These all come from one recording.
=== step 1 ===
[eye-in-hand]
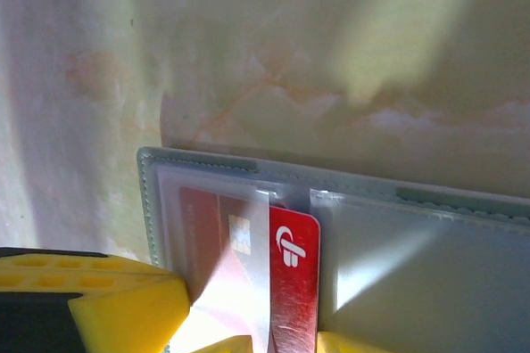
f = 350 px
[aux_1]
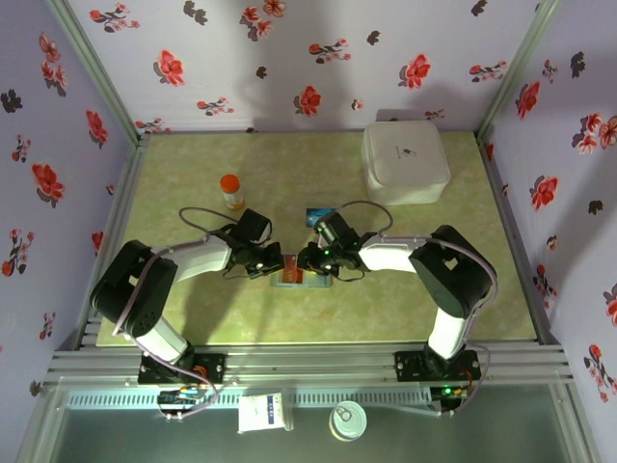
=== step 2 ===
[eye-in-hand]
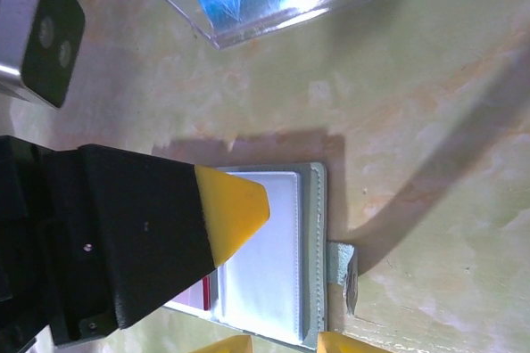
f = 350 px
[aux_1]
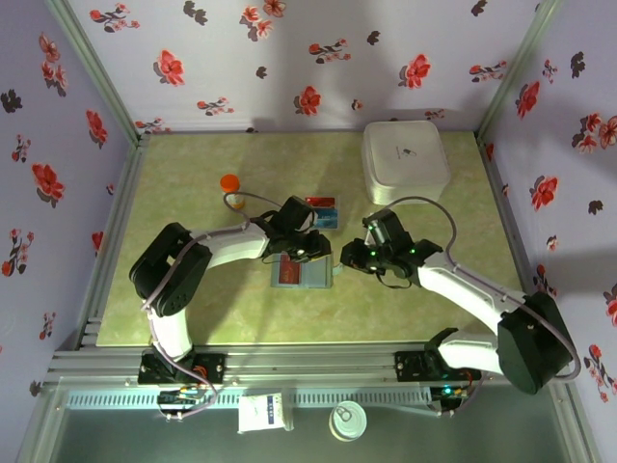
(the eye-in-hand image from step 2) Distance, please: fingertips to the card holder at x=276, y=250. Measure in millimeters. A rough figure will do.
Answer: 102mm
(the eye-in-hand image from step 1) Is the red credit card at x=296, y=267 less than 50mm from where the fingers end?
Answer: Yes
